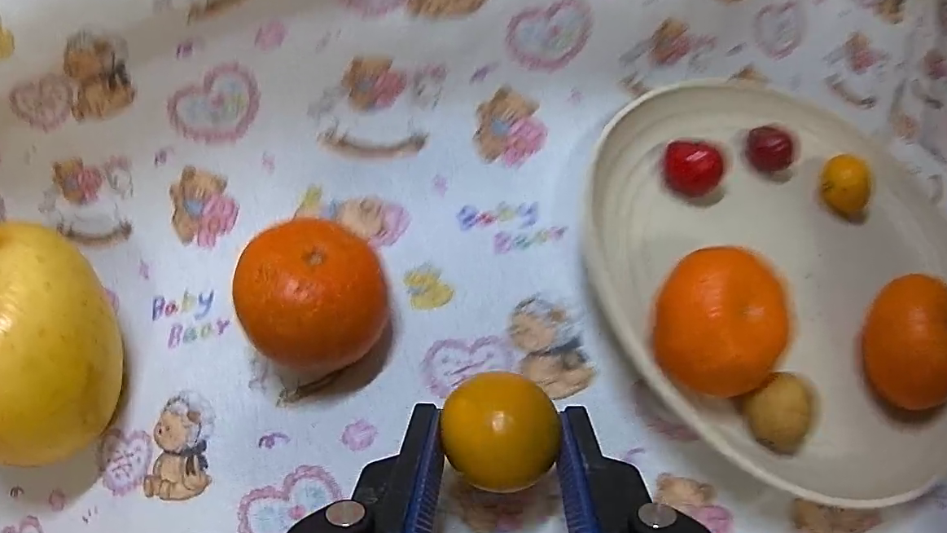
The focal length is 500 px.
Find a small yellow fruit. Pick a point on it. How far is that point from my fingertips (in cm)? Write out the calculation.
Where the fingertips would meet: at (492, 421), depth ≈ 13.1 cm
Small yellow fruit: at (498, 425), depth ≈ 10.5 cm
Ahead = object depth − fingertip depth = 10.5 − 13.1 = -2.6 cm
Right of the fingertips ≈ 0.1 cm
Down from the fingertips ≈ -0.6 cm
Distance = √(ahead² + right² + down²) = √((-2.6)² + 0.1² + (-0.6)²) = 2.7 cm
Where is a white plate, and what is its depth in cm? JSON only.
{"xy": [861, 458], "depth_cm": 13.6}
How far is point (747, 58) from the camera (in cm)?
21.4
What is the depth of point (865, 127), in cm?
22.8
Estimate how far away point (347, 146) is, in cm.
18.9
